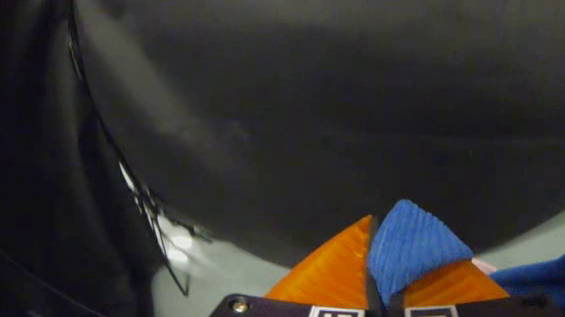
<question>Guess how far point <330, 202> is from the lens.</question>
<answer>About 72.9 centimetres.</answer>
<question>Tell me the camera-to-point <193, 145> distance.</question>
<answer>About 67.5 centimetres.</answer>
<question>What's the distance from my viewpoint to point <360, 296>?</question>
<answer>About 9.5 centimetres.</answer>
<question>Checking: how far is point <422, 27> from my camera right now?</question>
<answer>About 40.7 centimetres.</answer>
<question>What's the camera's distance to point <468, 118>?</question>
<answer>About 47.5 centimetres.</answer>
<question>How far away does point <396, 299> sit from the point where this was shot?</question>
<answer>About 8.9 centimetres.</answer>
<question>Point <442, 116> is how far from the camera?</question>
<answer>About 49.4 centimetres.</answer>
